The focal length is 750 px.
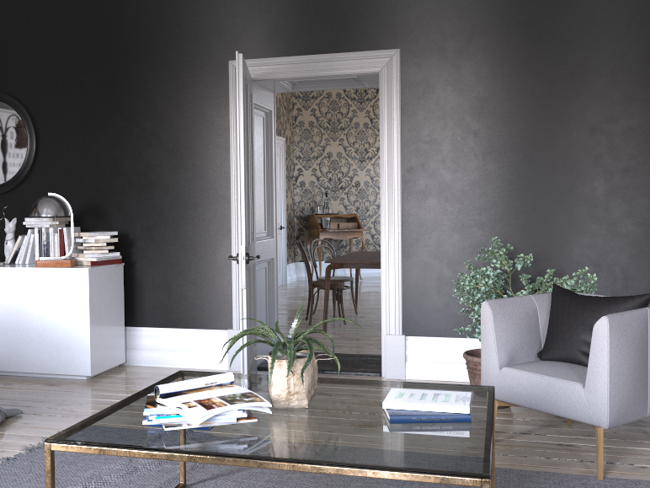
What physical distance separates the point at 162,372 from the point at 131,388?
0.58 m

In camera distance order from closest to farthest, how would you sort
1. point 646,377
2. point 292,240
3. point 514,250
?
point 646,377 < point 514,250 < point 292,240

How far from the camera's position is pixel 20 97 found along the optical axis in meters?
6.50

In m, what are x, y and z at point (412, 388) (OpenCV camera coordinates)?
(0.37, 0.61, 3.16)

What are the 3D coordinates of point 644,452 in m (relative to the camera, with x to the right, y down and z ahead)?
(1.71, 1.11, 4.09)

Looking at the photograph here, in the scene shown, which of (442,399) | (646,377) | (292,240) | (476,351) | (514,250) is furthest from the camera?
(292,240)

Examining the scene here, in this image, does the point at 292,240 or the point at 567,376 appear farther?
the point at 292,240

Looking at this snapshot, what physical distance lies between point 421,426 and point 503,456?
1607 mm

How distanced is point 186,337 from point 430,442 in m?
4.07

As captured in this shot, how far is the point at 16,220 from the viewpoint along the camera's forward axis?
625 centimetres

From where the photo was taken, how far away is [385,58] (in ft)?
18.8

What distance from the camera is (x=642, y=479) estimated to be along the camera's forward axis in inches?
144

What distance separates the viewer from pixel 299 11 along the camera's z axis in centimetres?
589

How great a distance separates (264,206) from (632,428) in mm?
3425

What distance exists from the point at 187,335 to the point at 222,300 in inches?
17.1

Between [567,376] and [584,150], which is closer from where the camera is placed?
[567,376]

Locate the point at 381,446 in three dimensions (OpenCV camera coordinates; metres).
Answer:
(0.18, 0.65, 2.40)

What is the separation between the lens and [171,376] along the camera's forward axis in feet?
11.2

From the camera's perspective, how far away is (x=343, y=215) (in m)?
13.5

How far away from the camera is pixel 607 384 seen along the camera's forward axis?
3605 millimetres

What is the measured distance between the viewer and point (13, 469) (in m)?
3.78

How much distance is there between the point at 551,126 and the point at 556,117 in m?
0.07

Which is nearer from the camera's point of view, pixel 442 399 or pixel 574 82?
pixel 442 399
